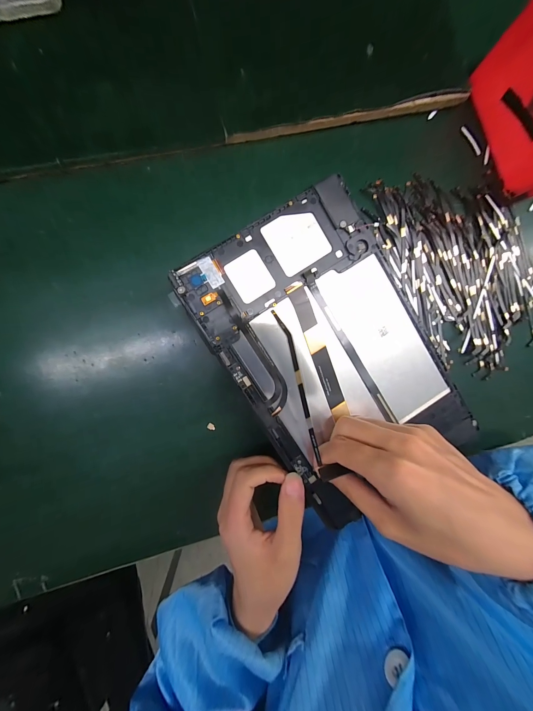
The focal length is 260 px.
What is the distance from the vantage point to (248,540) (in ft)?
0.640

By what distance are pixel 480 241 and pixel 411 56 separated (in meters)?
0.183

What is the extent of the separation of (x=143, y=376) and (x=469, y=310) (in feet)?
1.083

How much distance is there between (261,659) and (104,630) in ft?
1.143

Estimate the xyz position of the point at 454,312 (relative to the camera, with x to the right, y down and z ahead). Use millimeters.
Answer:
(191, -45, 269)

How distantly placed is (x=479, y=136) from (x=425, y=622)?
1.436 ft

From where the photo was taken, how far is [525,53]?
213 mm

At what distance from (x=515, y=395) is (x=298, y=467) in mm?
262

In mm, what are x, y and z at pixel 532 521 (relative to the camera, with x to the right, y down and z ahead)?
(151, 95, 151)

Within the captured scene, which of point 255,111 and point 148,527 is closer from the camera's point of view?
point 255,111

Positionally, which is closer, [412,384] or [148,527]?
[412,384]

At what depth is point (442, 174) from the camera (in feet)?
0.866

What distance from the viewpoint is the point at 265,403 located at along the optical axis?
0.202 meters

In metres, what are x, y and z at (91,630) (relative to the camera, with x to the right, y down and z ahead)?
(-0.248, 0.386, 0.372)

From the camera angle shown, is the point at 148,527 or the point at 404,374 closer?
the point at 404,374

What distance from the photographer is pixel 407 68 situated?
0.246 metres

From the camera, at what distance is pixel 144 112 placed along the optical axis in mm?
224

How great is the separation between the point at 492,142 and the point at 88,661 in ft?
2.582

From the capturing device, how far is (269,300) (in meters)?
0.198

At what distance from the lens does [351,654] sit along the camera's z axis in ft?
0.662

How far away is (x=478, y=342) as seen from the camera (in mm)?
271
